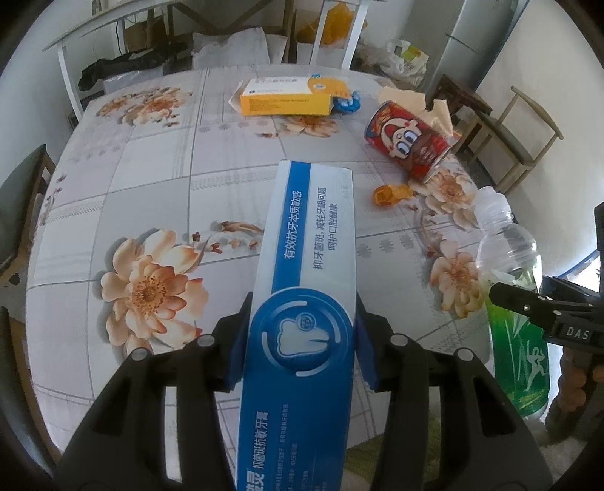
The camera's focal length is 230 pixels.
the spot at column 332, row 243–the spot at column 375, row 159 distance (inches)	7.4
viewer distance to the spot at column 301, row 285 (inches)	4.0
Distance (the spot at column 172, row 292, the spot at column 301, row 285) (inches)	4.1
